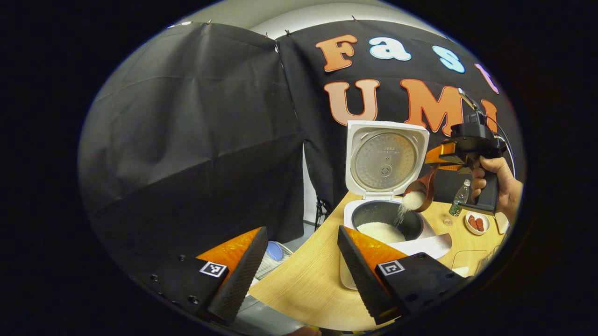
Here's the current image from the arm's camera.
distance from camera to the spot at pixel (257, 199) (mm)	745
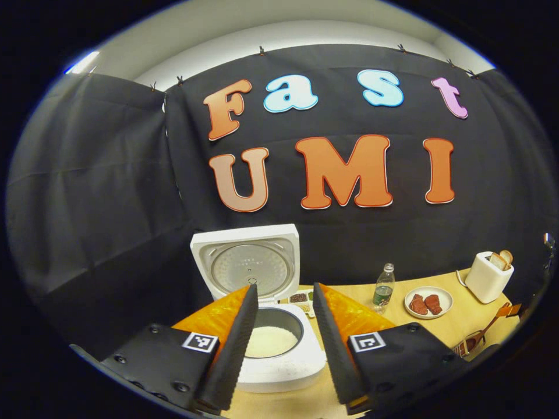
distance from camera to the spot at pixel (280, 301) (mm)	676
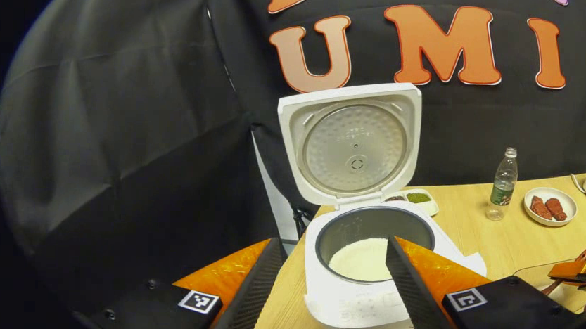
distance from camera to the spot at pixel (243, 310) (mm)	79
